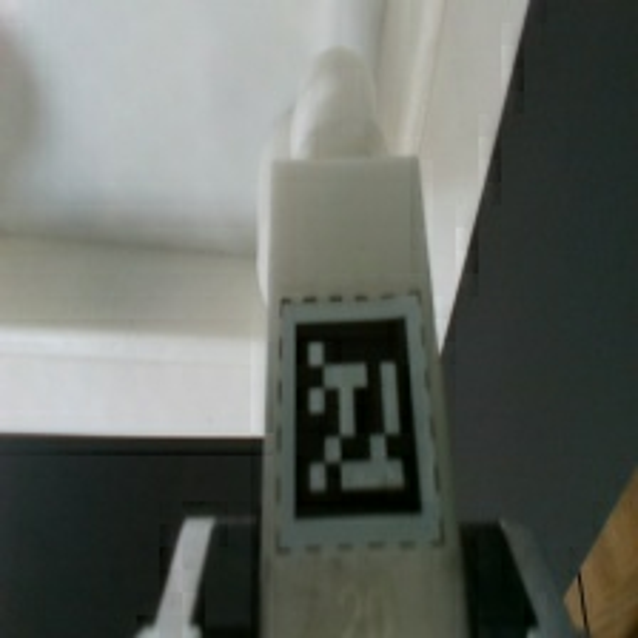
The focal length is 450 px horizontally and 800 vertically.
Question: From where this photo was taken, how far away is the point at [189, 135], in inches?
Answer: approx. 5.6 inches

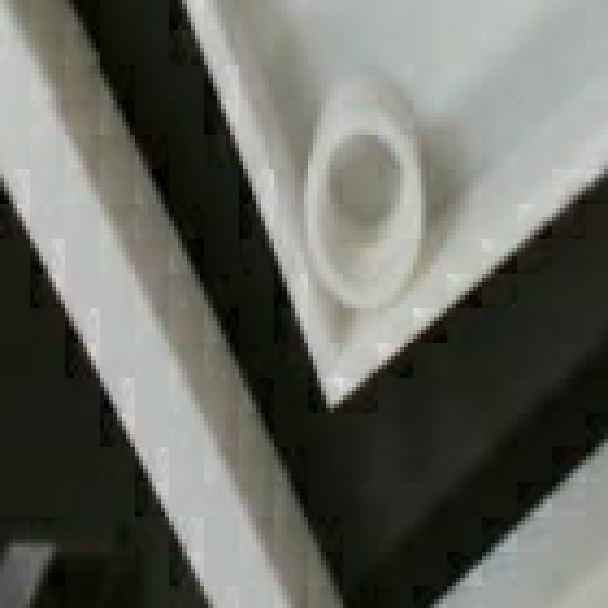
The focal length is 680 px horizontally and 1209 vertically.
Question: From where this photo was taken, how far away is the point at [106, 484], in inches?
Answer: approx. 9.7 inches

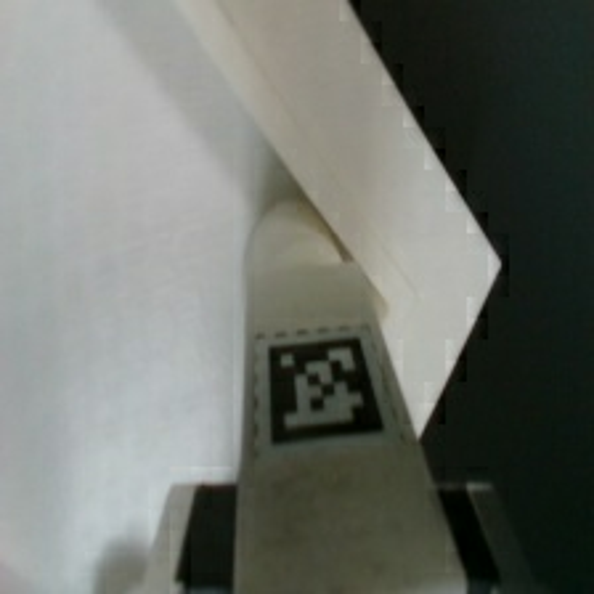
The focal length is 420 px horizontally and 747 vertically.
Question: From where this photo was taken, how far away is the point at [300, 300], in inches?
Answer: approx. 3.8 inches

